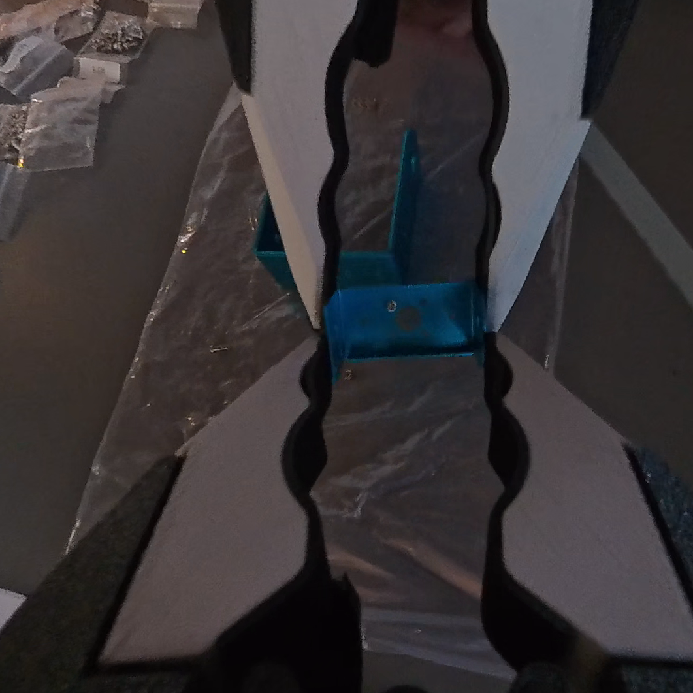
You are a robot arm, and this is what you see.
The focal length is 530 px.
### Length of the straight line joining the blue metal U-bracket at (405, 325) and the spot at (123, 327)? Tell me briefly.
~5.8 inches

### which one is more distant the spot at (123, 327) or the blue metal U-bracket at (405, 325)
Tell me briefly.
The spot at (123, 327) is the more distant one.

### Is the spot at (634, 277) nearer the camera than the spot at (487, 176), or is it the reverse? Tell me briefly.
The spot at (487, 176) is in front.

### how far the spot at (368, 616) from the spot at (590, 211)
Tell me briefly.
Straight line: 6.8 inches.

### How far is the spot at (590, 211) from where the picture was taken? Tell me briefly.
Roughly 8.0 inches from the viewpoint.

